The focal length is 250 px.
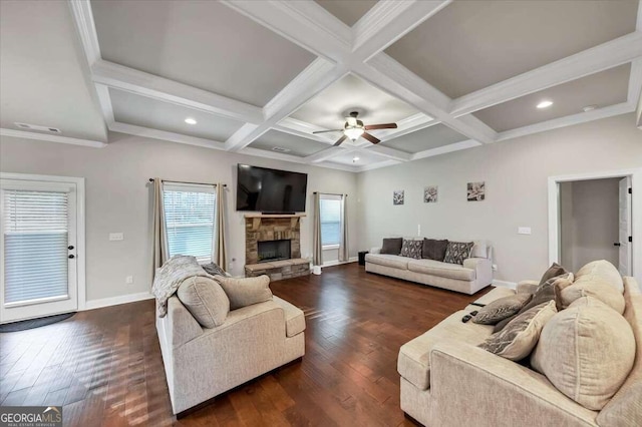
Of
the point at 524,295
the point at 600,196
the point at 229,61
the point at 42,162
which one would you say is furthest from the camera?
the point at 600,196

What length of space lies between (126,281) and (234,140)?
304 centimetres

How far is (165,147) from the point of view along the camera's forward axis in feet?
14.8

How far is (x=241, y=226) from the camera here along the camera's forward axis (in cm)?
540

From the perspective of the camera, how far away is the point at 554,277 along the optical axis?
2.07m

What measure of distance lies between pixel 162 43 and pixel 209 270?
7.78ft

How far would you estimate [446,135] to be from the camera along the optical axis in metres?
4.76

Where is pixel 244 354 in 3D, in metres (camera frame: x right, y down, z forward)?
(-0.62, 1.15, 2.00)

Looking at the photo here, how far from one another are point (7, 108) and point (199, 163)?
7.82 feet

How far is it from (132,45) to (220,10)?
3.29ft

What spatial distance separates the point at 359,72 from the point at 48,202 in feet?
15.4

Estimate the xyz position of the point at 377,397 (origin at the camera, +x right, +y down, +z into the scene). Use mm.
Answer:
(440, 1429, 1910)

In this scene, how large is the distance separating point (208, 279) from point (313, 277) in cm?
398

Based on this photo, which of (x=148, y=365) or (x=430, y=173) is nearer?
(x=148, y=365)

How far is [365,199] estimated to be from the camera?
7508 mm

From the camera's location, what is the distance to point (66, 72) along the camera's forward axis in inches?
83.9

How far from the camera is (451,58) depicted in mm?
2504

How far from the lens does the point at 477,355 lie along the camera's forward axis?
1.35 metres

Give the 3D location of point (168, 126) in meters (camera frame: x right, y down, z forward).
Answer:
(-2.62, -1.48, 4.21)

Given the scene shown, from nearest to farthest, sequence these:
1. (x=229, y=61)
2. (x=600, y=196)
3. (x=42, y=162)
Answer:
1. (x=229, y=61)
2. (x=42, y=162)
3. (x=600, y=196)

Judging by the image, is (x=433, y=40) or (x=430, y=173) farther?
(x=430, y=173)

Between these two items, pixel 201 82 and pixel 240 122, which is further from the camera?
pixel 240 122

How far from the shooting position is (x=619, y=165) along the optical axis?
3555 mm
